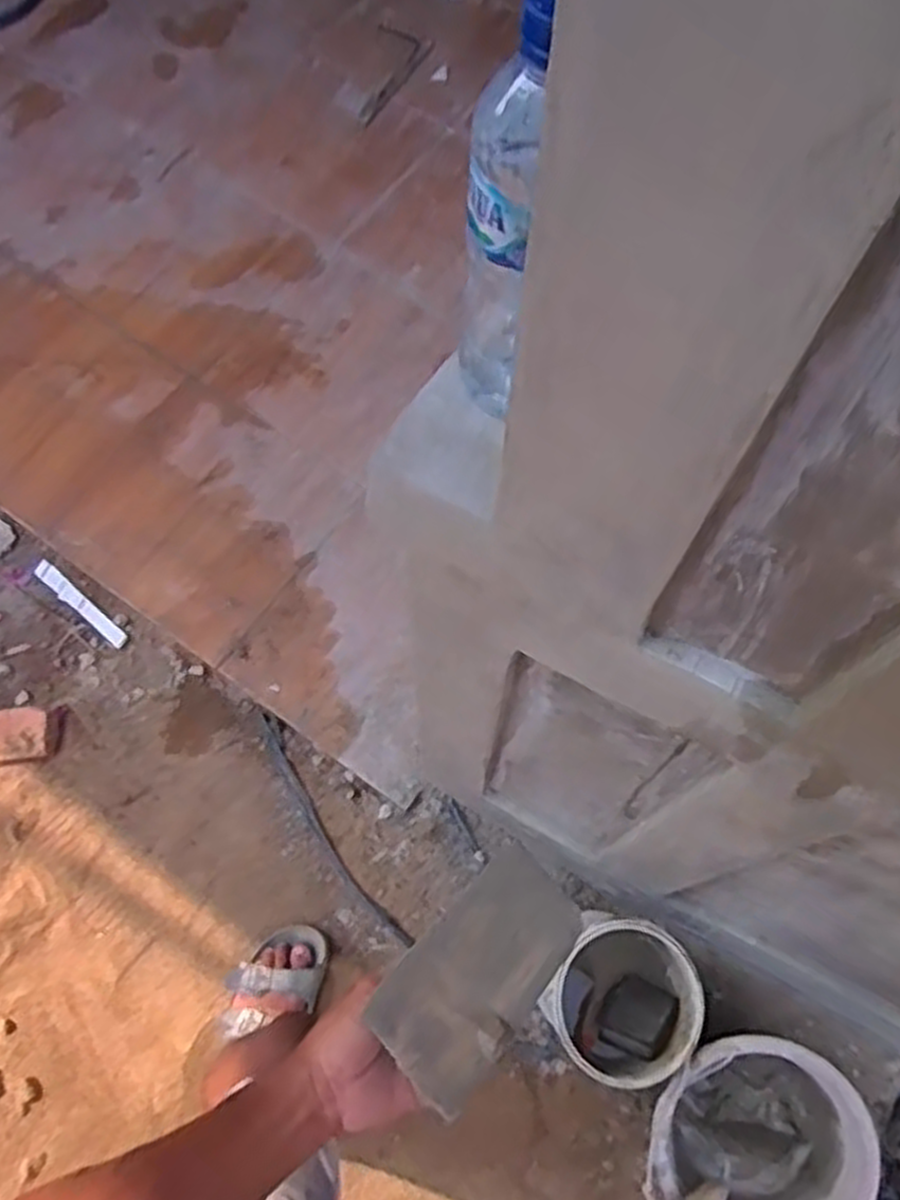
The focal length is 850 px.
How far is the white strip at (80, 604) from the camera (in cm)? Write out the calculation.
Edges: (37, 564), (124, 646)
Physical size ≈ 19.7 cm
Size in the image = √((124 − 37)² + (646 − 564)²) = 120 px
Distance from the camera = focal length × physical size / size in the image = 850 × 19.7 / 120 = 139.5 cm
